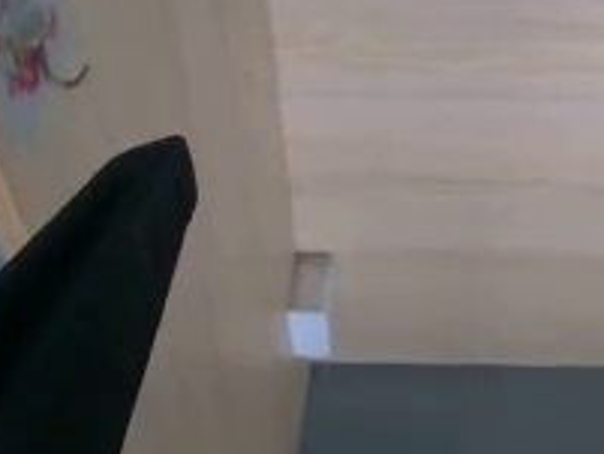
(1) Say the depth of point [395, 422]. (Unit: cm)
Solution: Along the camera's viewing axis, point [395, 422] is 116.5 centimetres out.
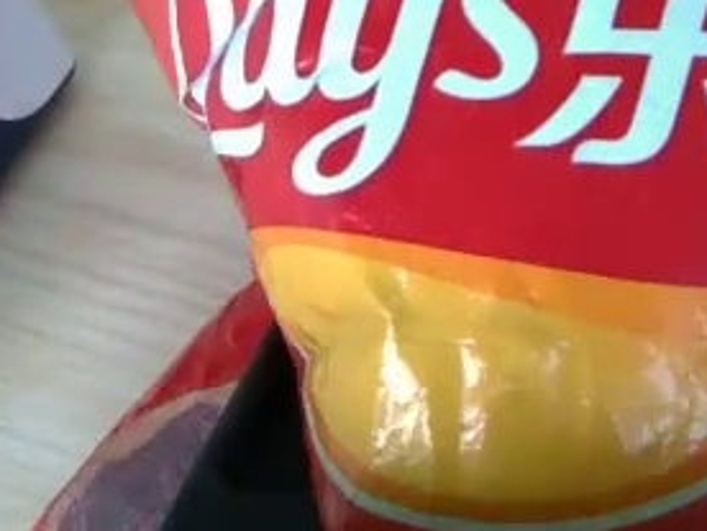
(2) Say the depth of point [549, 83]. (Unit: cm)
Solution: Along the camera's viewing axis, point [549, 83] is 6.3 centimetres out.
